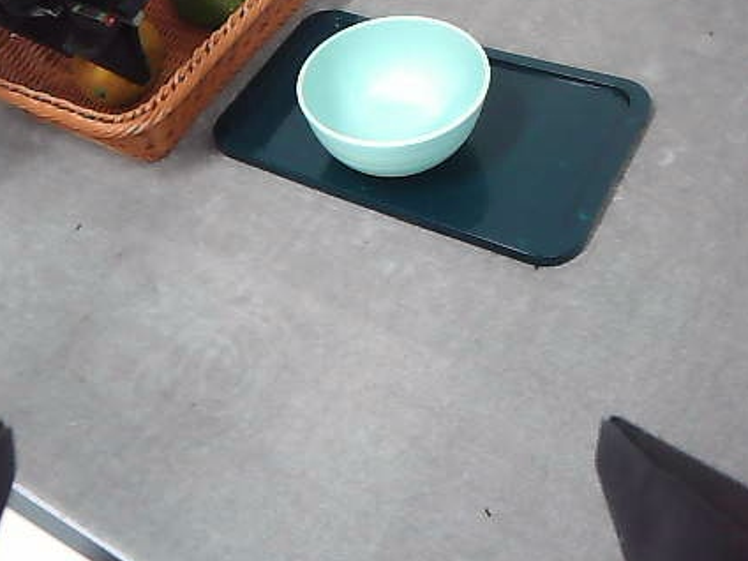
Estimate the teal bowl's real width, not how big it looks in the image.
11.4 centimeters
